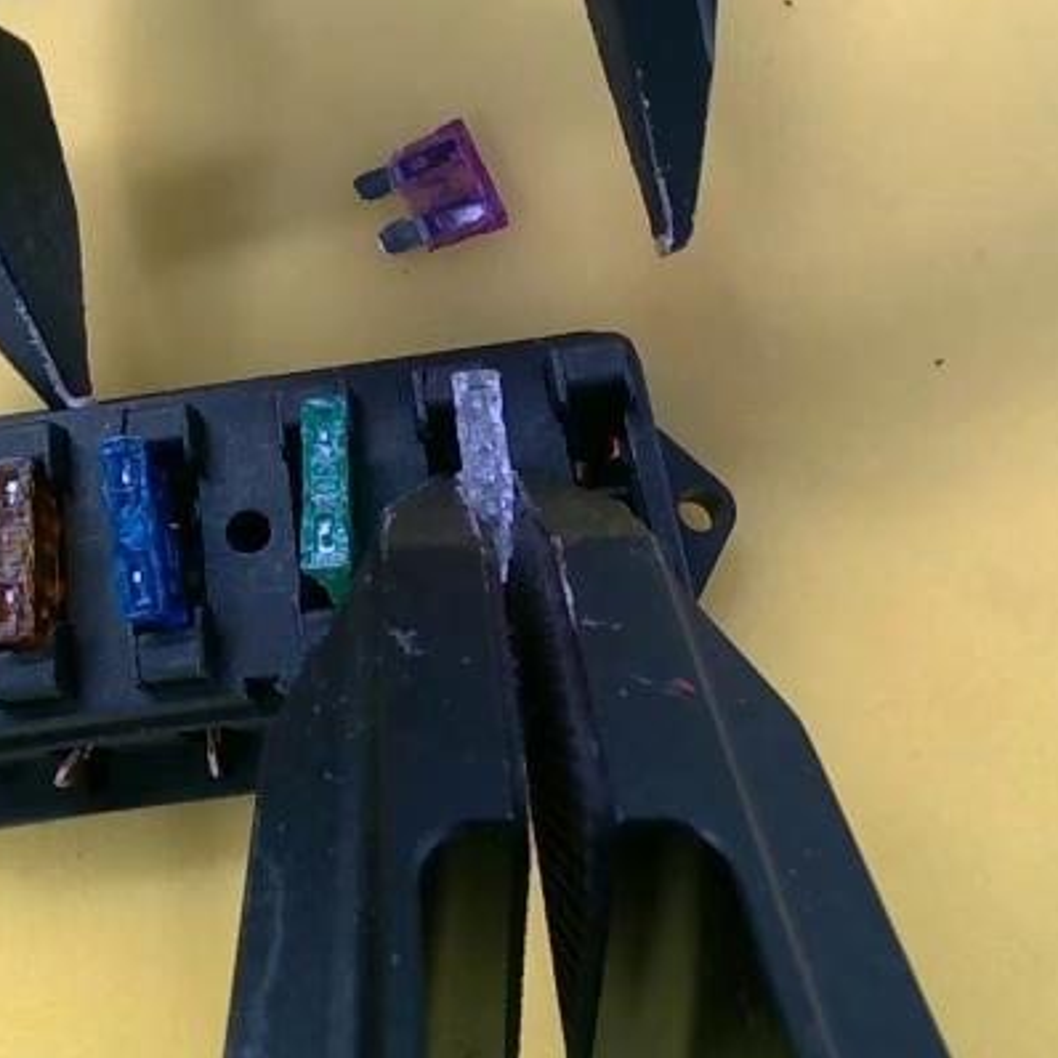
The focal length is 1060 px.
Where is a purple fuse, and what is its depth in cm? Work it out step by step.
Position in the image: (439, 176)
Endpoints: (405, 146), (451, 242)
Span in the image = √((451 - 405)² + (242 - 146)²) = 106 px
Physical span ≈ 1.6 cm
Distance = focal length · physical span / span in the image = 1060 · 1.6 / 106 = 16.0 cm
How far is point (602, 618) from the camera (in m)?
0.070
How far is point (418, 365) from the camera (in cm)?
12.2
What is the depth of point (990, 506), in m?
0.131
